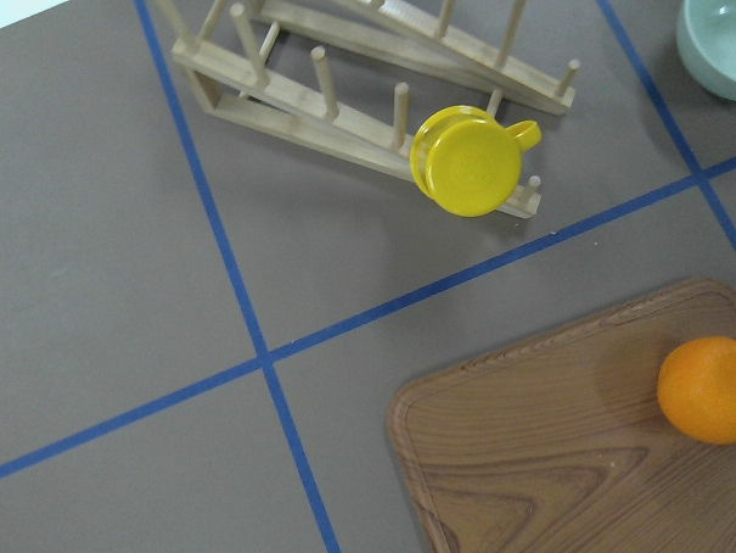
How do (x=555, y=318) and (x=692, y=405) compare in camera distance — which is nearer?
(x=692, y=405)

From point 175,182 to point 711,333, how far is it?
46.2cm

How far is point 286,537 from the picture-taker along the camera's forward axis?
0.44 metres

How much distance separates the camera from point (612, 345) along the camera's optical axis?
0.45 meters

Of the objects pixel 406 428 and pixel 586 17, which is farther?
pixel 586 17

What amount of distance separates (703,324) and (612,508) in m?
0.16

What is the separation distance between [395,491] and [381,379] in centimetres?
8.8

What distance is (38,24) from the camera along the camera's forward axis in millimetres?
536

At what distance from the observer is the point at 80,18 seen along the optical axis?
0.54m

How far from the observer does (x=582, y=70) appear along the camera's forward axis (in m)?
0.51

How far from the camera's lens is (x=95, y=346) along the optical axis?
0.48m

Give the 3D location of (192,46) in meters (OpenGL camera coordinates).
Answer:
(-0.131, 0.171, -0.422)

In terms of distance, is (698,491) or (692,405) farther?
(698,491)

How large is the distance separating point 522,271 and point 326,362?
180 millimetres

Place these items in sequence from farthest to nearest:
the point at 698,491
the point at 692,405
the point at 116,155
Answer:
1. the point at 116,155
2. the point at 698,491
3. the point at 692,405

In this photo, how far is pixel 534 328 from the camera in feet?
1.51

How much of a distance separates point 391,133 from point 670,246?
251 mm

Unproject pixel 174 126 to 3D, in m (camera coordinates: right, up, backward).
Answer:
(-0.175, 0.136, -0.511)

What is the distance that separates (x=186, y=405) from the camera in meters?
0.47

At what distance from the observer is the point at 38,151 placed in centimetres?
51.2

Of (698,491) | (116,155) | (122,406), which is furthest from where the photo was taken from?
(116,155)

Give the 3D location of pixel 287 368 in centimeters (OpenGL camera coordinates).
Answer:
(-6.7, -7.6, -46.7)

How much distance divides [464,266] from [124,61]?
36.5 cm
